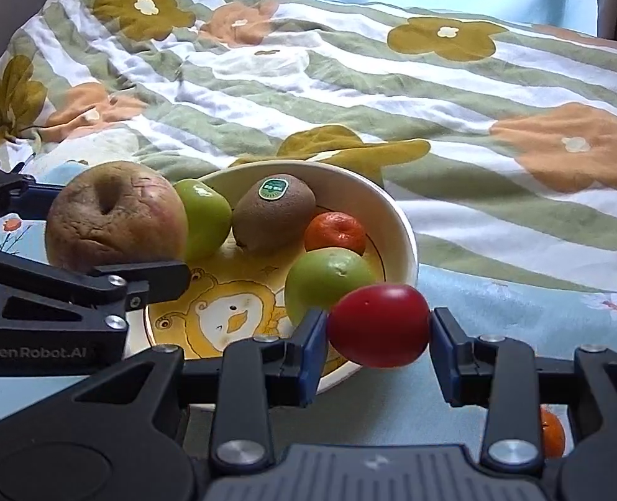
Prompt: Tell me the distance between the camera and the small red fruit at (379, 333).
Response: 133 millimeters

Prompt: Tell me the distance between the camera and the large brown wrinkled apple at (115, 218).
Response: 188 millimeters

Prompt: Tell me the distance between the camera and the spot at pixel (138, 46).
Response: 1098 millimeters

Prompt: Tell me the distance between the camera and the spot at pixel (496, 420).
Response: 66 millimeters

